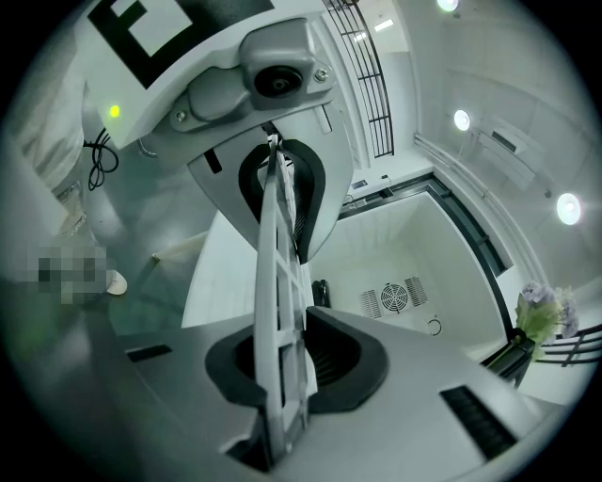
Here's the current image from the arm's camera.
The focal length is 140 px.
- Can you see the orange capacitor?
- Nope.
